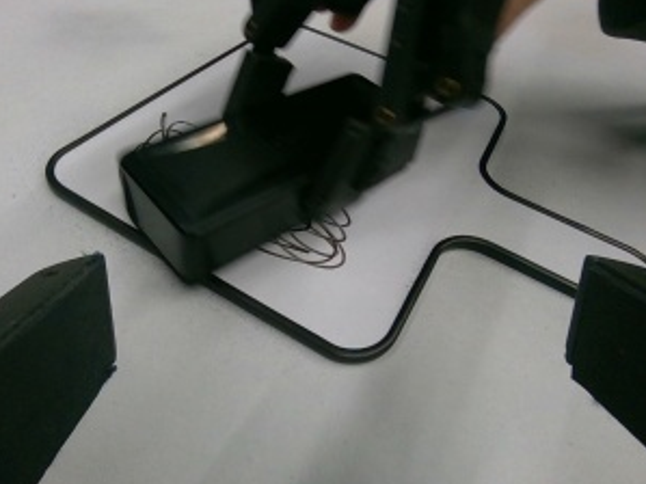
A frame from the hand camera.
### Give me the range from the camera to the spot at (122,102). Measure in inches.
Roughly 9.0in

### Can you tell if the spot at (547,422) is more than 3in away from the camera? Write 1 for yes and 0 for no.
1

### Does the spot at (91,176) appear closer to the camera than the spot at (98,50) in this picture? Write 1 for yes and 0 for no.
1

